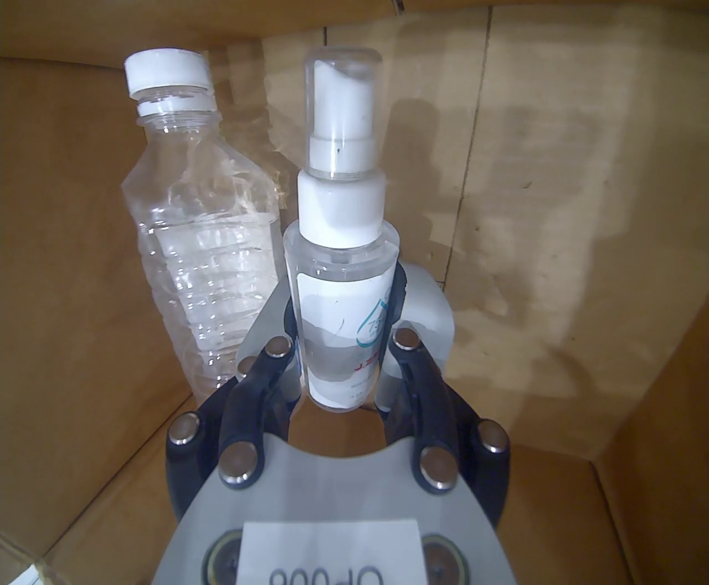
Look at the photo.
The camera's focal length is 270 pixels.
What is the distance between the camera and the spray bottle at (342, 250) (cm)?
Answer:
The distance between the lens and the spray bottle at (342, 250) is 8.3 cm.
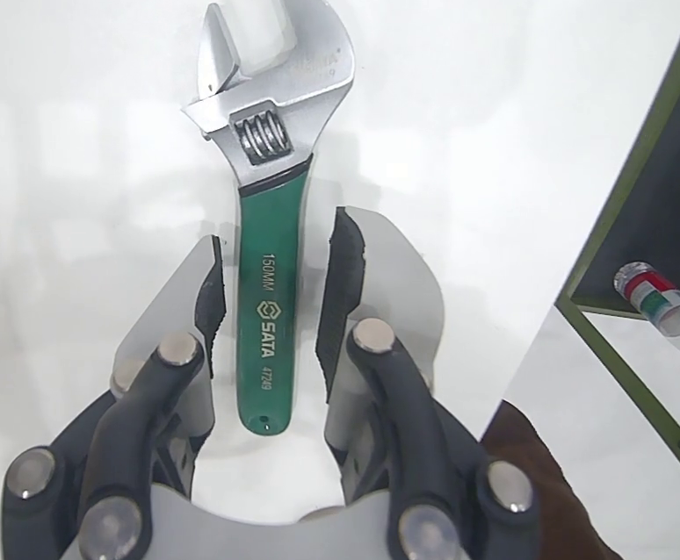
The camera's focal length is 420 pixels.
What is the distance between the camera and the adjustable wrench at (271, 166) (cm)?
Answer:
The distance between the lens and the adjustable wrench at (271, 166) is 10.5 cm.
